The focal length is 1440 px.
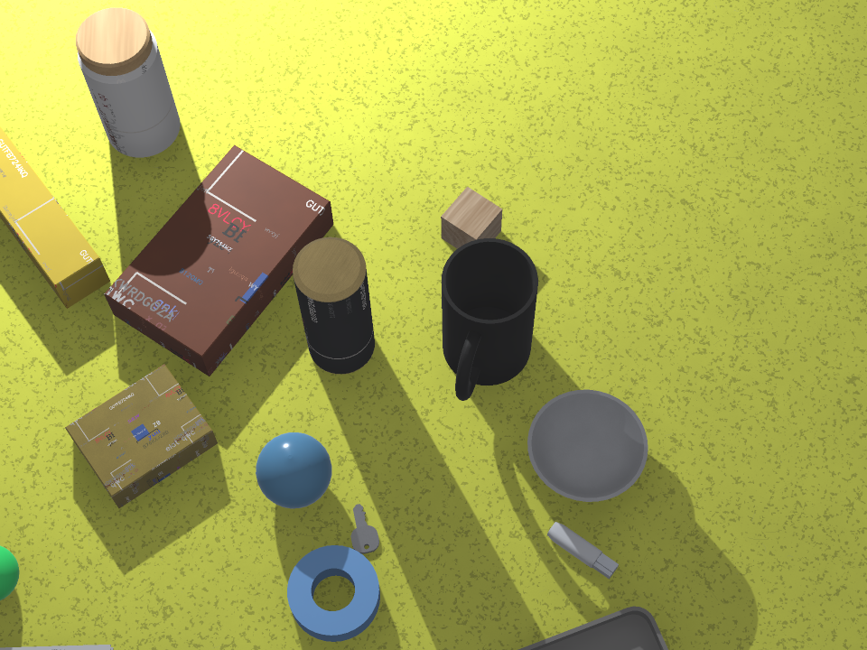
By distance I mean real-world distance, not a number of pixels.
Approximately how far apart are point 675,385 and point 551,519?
0.490 ft

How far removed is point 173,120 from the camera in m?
1.217

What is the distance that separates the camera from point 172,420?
1.094 metres

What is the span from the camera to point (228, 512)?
1.090 meters

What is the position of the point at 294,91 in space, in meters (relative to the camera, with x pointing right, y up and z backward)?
(-0.122, 0.205, -1.260)

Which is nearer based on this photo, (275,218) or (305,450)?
(305,450)

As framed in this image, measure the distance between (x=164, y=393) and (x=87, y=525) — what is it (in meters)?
0.115

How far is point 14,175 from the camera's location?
3.864 ft

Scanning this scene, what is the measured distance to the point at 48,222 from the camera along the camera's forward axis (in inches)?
45.57

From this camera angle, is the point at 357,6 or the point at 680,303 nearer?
the point at 680,303

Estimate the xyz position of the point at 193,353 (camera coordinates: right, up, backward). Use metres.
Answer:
(-0.186, -0.022, -1.112)

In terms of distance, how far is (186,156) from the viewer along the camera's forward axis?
1.232 m

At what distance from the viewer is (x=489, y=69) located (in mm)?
1268

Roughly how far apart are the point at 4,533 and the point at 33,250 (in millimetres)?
225

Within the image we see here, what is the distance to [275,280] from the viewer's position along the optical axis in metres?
1.154

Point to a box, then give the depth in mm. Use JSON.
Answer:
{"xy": [219, 259], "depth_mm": 1143}

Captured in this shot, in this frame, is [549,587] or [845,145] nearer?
[549,587]

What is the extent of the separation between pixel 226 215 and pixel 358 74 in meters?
0.198
